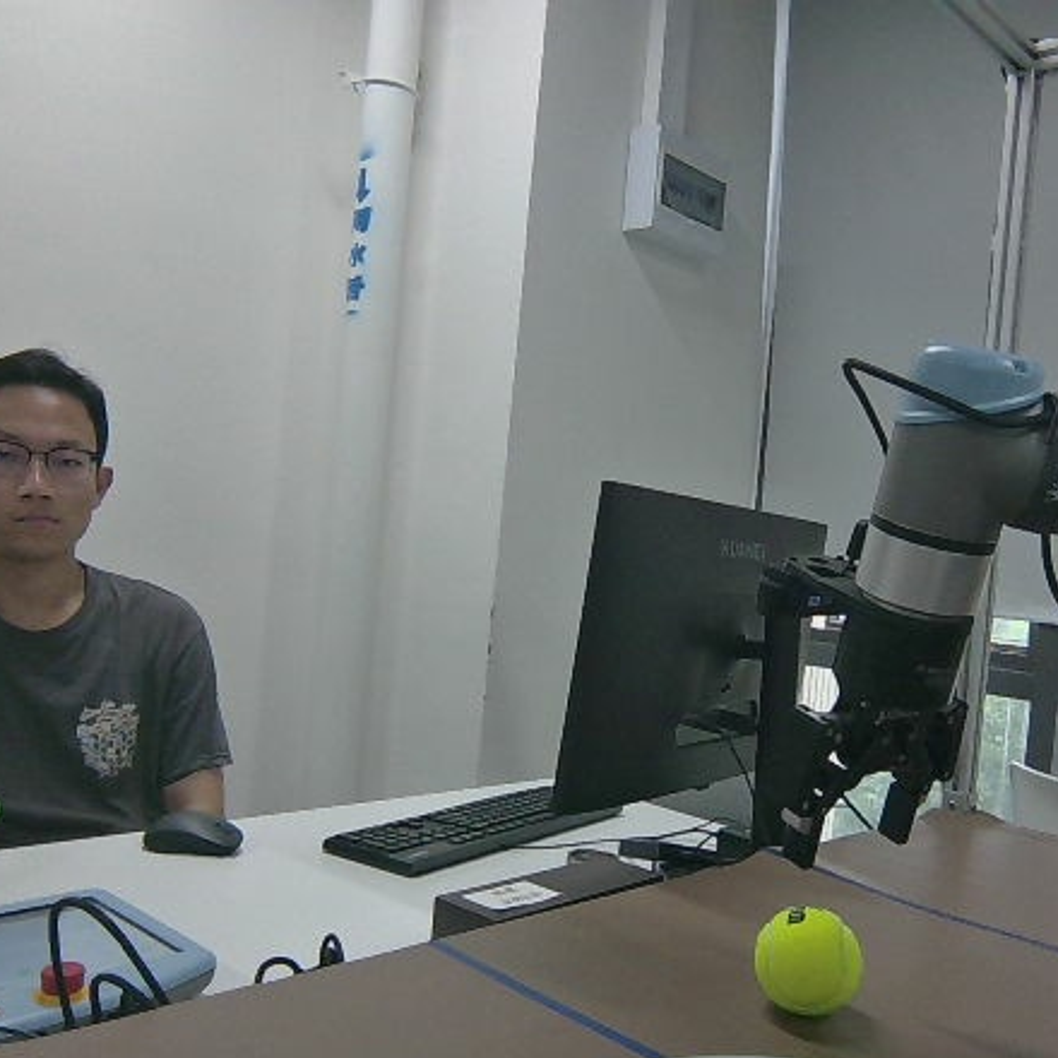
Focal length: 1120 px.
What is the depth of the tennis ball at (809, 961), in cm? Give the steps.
True size ≈ 6.5 cm
Endpoints: (809, 907), (809, 1015)
Apparent size = 1015 - 907 = 108 px
Depth = focal length × true size / apparent size = 1120 × 6.5 / 108 = 67.4 cm
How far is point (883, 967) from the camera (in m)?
0.81
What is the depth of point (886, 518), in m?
0.65
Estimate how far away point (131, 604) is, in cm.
154.1
